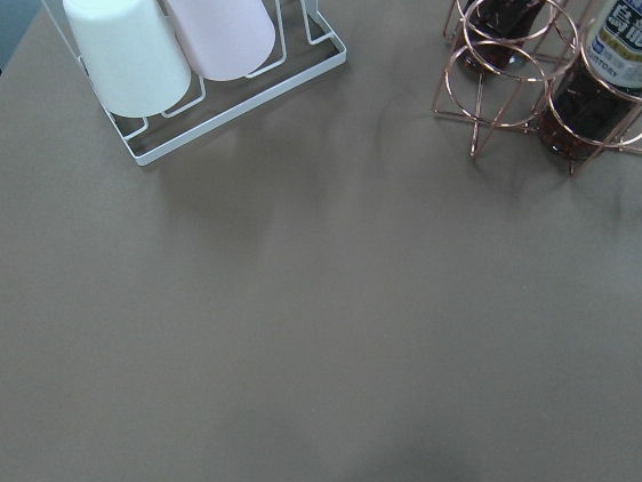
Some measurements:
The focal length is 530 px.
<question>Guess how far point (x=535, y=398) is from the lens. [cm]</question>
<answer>~41.7cm</answer>
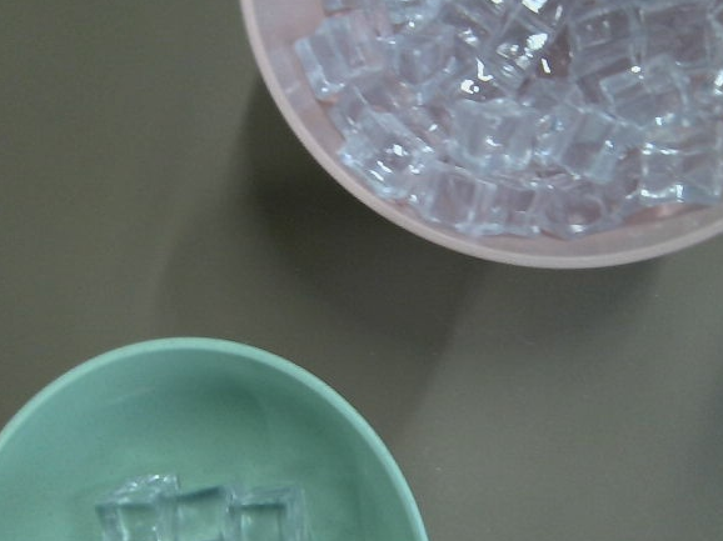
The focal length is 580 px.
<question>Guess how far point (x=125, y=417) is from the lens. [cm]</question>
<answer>~17.9cm</answer>
